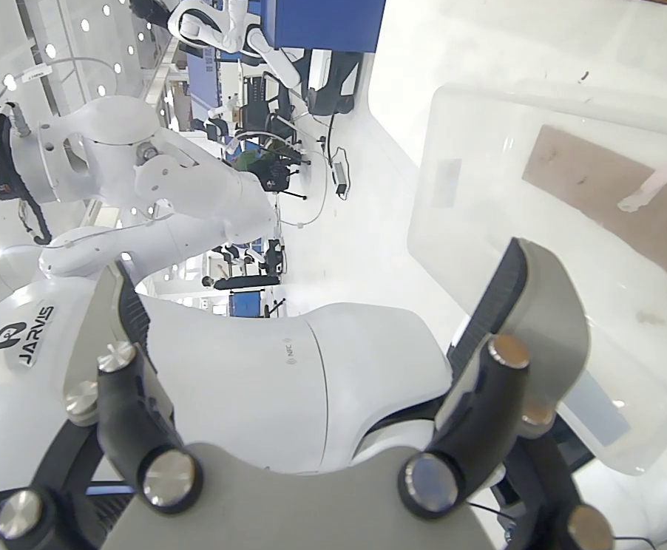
- What's the depth of point (387, 242) in this frame? Reply in plain English.
- 2.11m.
- I'd like the distance from the camera to point (108, 35). Reply in plain English.
- It's about 5.55m away.
- Of point (10, 349) and point (248, 44), which one is farther from the camera? Reply in plain English.
- Farther: point (248, 44)
